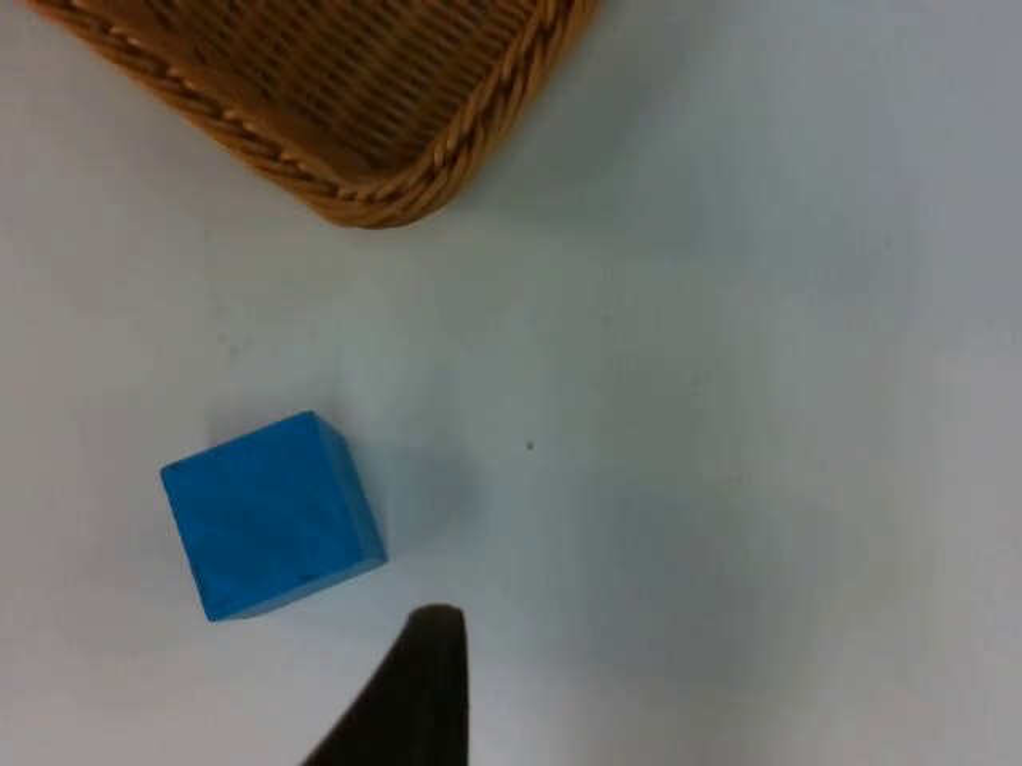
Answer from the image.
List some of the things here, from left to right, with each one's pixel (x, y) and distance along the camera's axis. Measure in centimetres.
blue block: [273, 516]; 29.4 cm
brown wicker basket: [372, 114]; 35.6 cm

